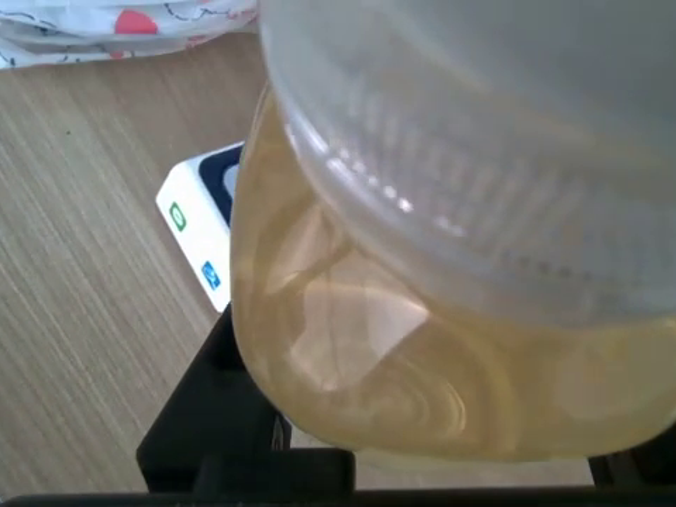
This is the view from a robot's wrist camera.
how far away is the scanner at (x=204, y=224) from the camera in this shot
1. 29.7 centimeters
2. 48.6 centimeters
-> 1.
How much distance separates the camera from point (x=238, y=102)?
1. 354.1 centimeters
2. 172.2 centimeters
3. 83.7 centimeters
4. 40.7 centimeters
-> 4.
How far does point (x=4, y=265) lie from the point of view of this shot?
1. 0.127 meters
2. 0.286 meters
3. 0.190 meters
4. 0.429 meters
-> 2.
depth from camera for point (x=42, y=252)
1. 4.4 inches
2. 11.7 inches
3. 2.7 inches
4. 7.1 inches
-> 2.
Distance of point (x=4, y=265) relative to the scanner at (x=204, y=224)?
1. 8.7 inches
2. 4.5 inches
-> 2.
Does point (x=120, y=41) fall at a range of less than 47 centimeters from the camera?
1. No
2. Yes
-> 2.
